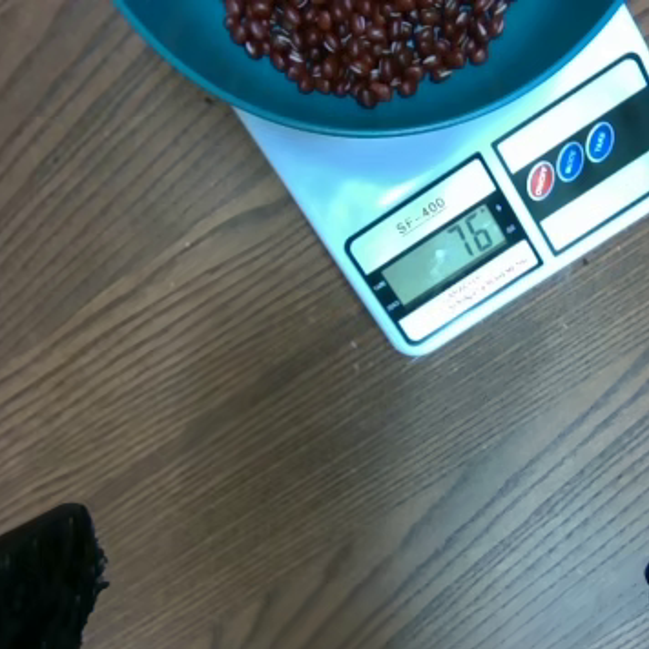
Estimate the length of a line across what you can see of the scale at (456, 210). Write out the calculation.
Real size ~ 15.2 cm
Edges: (322, 239), (640, 37)
Size in the image = sqrt((640 - 322)**2 + (239 - 37)**2) = 377 px
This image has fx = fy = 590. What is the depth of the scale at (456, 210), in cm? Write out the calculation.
Depth = focal length * real size / size in the image = 590 * 15.2 / 377 = 23.8 cm
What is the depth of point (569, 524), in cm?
29.5
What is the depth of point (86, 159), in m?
0.262
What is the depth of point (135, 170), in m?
0.263
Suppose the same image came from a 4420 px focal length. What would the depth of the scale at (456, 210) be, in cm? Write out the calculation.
Depth = focal length * real size / size in the image = 4420 * 15.2 / 377 = 178.2 cm
